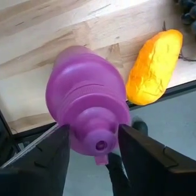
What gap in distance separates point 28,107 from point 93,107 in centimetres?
20.8

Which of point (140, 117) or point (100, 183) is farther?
point (100, 183)

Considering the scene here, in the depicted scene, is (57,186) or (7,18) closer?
(57,186)

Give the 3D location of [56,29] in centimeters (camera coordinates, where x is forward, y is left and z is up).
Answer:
(24.7, 5.9, 9.8)

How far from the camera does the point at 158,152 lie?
0.072 m

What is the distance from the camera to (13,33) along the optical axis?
0.238 m

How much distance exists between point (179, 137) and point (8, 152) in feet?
4.660

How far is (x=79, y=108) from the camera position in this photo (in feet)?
0.345

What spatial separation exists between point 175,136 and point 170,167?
59.32 inches

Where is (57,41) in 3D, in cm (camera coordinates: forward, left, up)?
(25.3, 6.0, 8.3)

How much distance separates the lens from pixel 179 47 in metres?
0.249

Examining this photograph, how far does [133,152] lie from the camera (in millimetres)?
86

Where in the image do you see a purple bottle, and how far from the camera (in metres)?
(86, 100), 0.105 metres

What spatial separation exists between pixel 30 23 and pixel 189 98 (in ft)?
4.303

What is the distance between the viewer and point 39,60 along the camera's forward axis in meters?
0.258

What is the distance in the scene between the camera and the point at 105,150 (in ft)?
0.330

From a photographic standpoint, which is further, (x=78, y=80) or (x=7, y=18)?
(x=7, y=18)

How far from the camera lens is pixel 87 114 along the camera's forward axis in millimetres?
104

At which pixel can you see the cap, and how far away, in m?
(91, 133), 0.099 m
